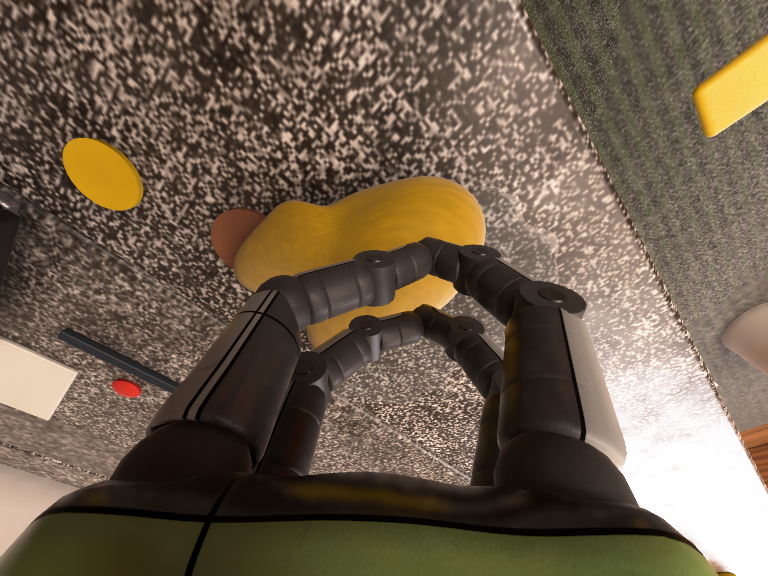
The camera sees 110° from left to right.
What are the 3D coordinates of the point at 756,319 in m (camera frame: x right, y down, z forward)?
(1.789, 0.151, 1.295)

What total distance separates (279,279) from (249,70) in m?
0.17

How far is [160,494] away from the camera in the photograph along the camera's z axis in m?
0.03

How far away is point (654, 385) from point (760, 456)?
3.14 metres

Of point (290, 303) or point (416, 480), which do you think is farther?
point (290, 303)

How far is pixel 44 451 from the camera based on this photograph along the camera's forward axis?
16.66 inches

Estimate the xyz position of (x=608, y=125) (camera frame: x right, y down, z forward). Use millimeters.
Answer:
(785, -568, 943)

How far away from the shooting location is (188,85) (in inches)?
6.78

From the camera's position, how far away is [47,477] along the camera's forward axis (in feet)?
1.54

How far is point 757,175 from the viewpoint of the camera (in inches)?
40.05

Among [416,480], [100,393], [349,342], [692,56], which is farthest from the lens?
[692,56]

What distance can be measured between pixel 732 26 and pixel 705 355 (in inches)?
61.05

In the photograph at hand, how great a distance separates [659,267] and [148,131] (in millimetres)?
1758

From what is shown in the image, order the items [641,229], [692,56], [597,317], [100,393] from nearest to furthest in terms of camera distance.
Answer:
1. [597,317]
2. [100,393]
3. [692,56]
4. [641,229]

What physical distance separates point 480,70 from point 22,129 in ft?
1.02

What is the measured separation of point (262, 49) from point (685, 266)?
1.79 meters

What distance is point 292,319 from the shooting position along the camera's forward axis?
0.07m

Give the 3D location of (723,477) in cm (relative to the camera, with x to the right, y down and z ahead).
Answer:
(52.9, 29.5, 42.0)

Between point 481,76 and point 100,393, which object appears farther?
point 100,393

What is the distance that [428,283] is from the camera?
0.19 meters

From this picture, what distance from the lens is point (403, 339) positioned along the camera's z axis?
0.414 ft

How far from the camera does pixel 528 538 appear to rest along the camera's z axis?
28mm

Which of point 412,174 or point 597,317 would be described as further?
point 597,317
